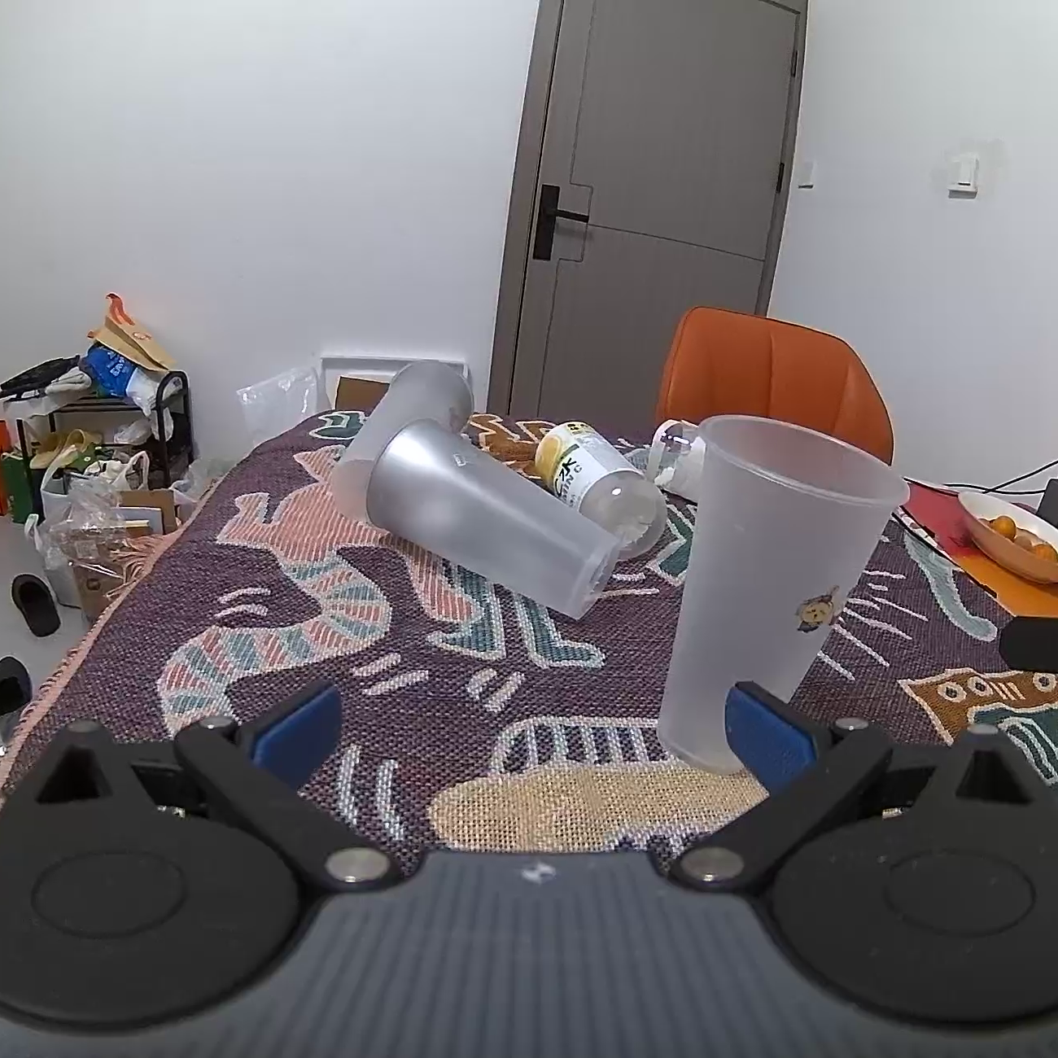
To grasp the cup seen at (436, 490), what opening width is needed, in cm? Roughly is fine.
Around 6 centimeters, I'd say.
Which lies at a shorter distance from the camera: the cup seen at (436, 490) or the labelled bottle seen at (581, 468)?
That would be the cup.
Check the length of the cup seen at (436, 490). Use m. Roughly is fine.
Maybe 0.16 meters.
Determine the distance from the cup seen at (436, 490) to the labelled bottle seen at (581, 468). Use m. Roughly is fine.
0.12 meters
